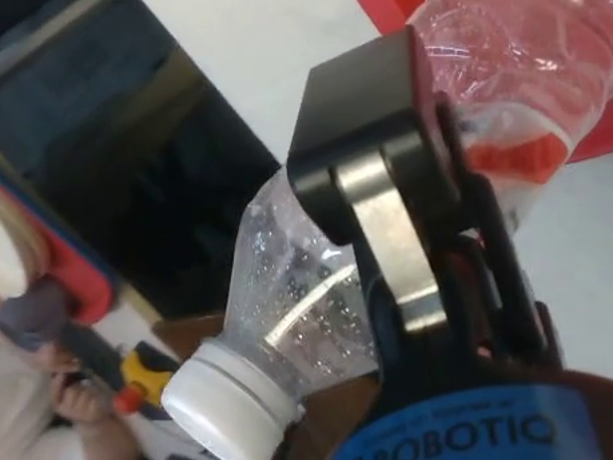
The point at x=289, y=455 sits 4.0 ft from the camera.
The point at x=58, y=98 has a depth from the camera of 8.3 ft.
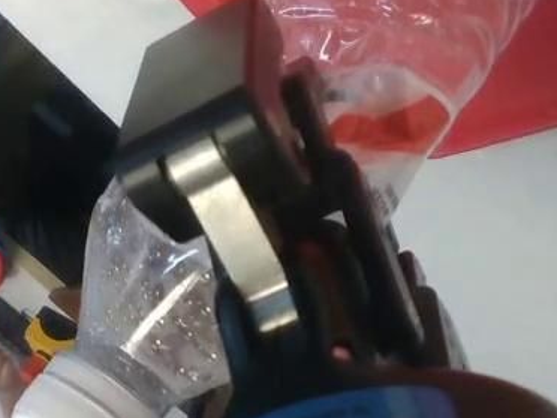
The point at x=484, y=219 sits 1.7 ft from the camera.
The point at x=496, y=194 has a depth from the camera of 1.6 ft.
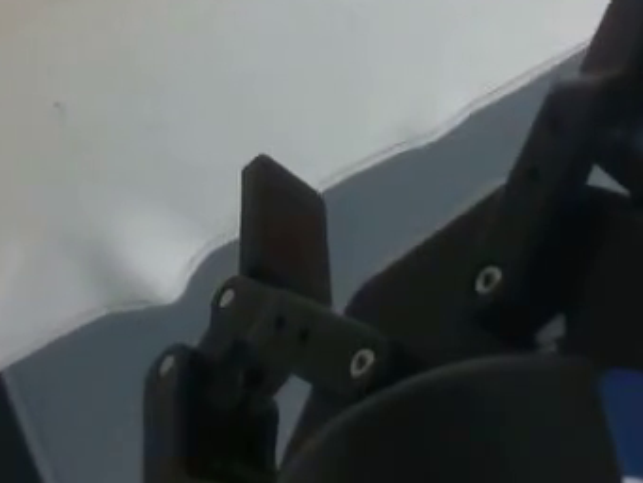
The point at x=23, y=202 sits 1.7 ft from the camera.
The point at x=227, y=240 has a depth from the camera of 2.5 ft.
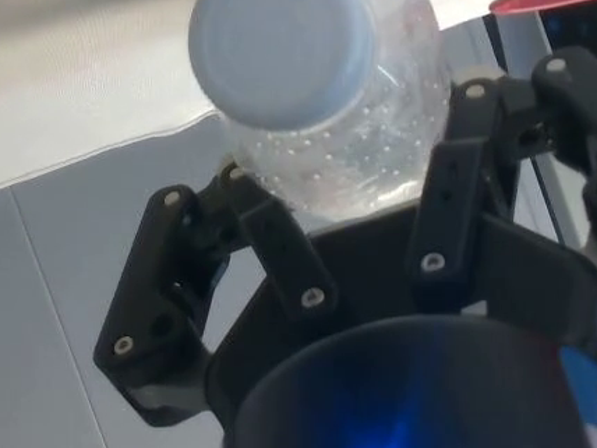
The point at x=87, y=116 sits 1.5 ft from the camera.
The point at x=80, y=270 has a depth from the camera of 4.3 ft.
